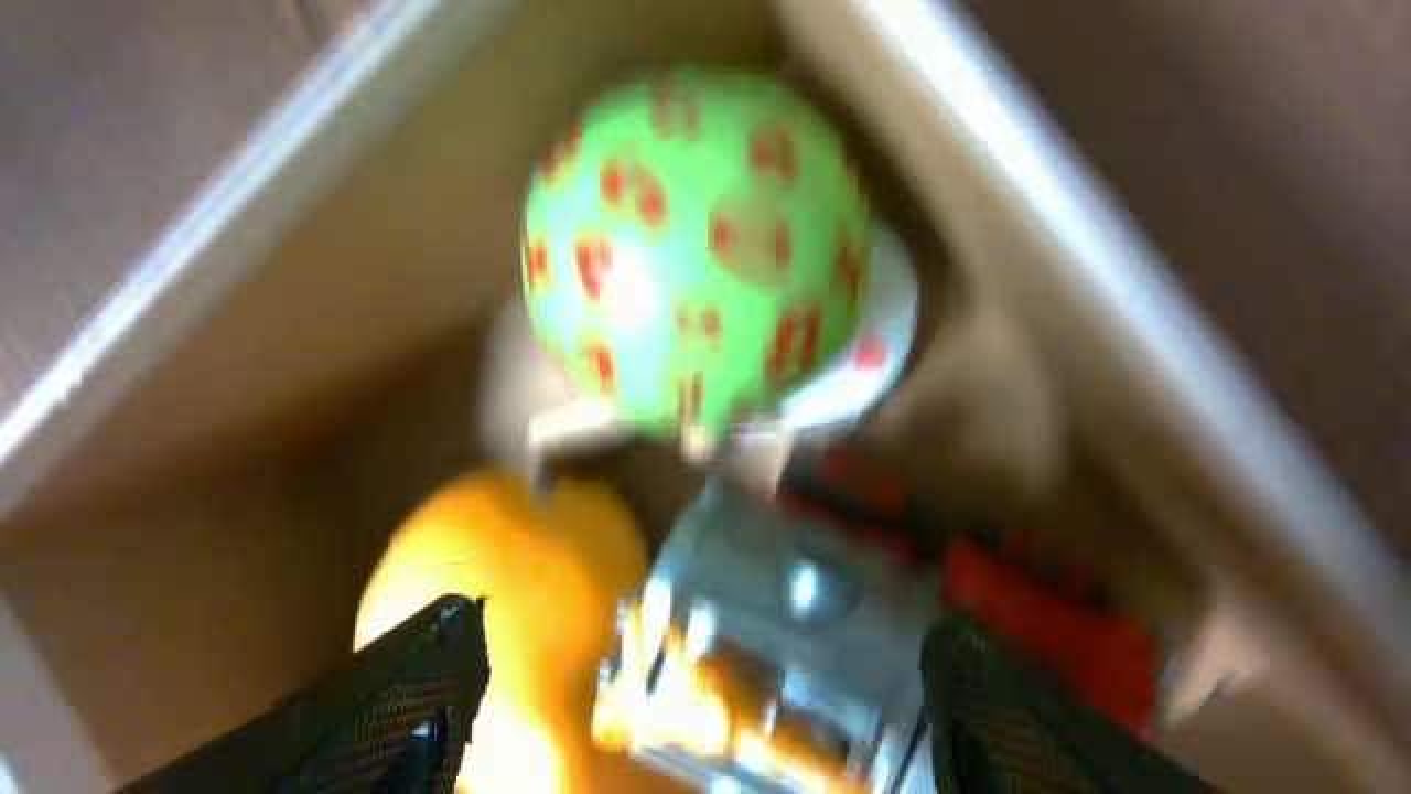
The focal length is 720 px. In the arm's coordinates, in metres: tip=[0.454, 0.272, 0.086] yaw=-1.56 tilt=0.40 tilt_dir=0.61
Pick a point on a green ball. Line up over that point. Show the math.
Green ball: at (697, 219)
Going straight down, the gripper lands at: (783, 497)
Error right in the picture ≈ -0.008 m
Error up in the picture ≈ 0.061 m
Picture right, in the arm's axes = (cos(yaw), sin(yaw)) = (cos(-1.56), sin(-1.56)) = (0.011, -1.000)
Picture up, in the arm's axes = (-sin(yaw), cos(yaw)) = (1.000, 0.011)
Move = error right × picture right + error up × picture up = -0.008 × (0.011, -1.000) + 0.061 × (1.000, 0.011) = (0.061, 0.009) m
Target = tip + move = (0.454, 0.272) + (0.061, 0.009) = (0.515, 0.281) m
Distance to move = √(0.061² + 0.009²) = 0.062 m
Lined up already (within 0.02 m)? 0.062 ≥ 0.02, so no
